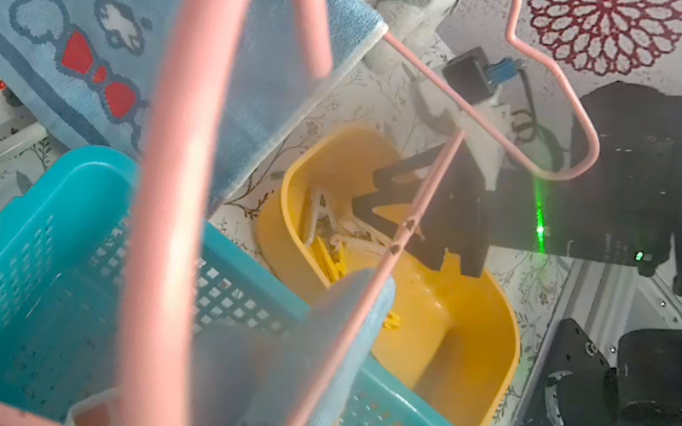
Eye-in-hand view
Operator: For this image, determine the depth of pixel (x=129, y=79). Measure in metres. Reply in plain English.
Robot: Pixel (x=129, y=79) sits about 0.375 m away.
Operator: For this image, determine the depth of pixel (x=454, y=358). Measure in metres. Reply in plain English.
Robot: Pixel (x=454, y=358) sits about 0.564 m away.
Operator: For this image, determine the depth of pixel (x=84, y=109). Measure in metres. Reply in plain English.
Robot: Pixel (x=84, y=109) sits about 0.400 m away.
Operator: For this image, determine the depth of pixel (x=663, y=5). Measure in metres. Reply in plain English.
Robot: Pixel (x=663, y=5) sits about 0.698 m away.
